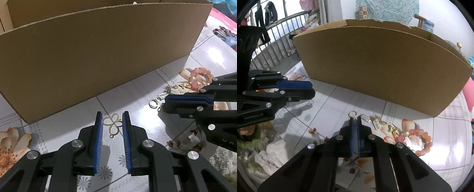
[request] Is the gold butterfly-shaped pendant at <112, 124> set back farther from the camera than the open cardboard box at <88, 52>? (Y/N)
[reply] Y
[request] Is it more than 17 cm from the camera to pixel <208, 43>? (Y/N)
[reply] Y
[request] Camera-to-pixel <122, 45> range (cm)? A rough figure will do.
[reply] ~13 cm
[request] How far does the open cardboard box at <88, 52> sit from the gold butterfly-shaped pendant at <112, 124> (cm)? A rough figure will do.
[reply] ~8 cm
